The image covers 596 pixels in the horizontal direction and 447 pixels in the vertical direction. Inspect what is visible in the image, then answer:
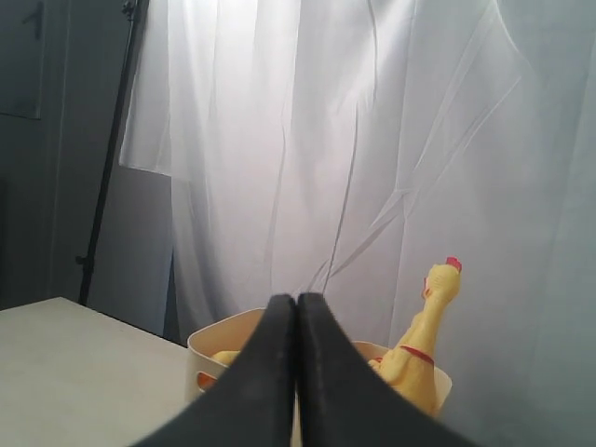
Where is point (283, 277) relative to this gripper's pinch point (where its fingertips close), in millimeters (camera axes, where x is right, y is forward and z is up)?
(-28, 900, -131)

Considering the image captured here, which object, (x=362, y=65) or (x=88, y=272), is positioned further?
(x=88, y=272)

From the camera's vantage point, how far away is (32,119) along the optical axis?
182.0cm

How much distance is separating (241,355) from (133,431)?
0.71 metres

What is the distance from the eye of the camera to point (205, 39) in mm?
1126

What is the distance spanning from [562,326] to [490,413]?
0.20m

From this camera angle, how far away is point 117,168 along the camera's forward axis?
52.23 inches

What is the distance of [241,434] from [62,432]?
2.436 ft

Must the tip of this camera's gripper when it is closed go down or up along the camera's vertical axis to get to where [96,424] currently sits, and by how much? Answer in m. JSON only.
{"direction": "down", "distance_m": 0.296}

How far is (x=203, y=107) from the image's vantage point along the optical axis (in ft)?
3.72

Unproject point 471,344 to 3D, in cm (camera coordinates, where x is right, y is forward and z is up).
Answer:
(31.1, 82.1, -24.9)

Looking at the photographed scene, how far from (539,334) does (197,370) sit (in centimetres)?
55.1

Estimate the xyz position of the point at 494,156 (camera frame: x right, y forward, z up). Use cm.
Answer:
(34.2, 79.5, 8.1)

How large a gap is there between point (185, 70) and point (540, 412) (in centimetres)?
104.9

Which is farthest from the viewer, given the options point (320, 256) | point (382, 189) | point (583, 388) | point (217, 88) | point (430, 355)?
point (217, 88)

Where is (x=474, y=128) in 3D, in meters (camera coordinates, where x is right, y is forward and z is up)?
(0.313, 0.812, 0.132)

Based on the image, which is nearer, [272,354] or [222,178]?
[272,354]

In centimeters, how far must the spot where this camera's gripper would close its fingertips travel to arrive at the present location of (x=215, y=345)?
66.3

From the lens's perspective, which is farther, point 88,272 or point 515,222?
point 88,272

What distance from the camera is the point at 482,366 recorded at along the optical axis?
811 mm

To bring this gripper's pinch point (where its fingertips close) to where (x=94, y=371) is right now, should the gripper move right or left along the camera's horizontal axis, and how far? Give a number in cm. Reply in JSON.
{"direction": "left", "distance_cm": 36.4}

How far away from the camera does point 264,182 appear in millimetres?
1047

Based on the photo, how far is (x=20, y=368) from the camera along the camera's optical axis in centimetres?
81.1

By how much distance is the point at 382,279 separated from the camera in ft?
2.97

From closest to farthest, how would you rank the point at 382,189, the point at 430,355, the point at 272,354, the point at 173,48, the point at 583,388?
the point at 272,354 → the point at 430,355 → the point at 583,388 → the point at 382,189 → the point at 173,48

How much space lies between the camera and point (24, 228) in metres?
1.88

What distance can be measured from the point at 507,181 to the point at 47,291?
1.74 metres
